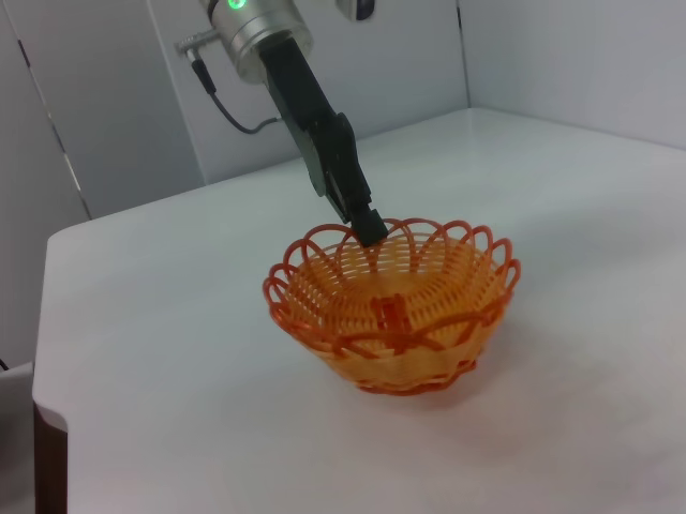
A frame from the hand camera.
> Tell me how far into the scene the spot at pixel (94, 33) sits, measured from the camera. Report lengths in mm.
996 millimetres
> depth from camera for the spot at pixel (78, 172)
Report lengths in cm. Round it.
108 centimetres
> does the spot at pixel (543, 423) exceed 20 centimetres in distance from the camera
yes
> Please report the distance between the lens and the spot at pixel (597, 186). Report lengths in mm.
581 millimetres
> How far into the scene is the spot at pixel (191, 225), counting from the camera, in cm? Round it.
72 centimetres
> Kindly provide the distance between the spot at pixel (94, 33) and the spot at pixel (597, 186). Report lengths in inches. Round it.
31 inches
